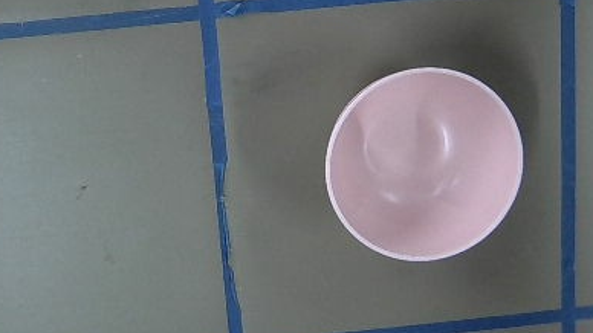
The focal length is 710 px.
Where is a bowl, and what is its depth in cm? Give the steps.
Position in the image: (425, 147)
Edge pixels: (326, 164), (521, 164)
Size in pixels = 521 − 326 = 195 px
True size ≈ 11.7 cm
Depth = focal length × true size / size in pixels = 710 × 11.7 / 195 = 42.6 cm
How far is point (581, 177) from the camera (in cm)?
48.8
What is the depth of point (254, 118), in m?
0.47
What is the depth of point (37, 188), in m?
0.47
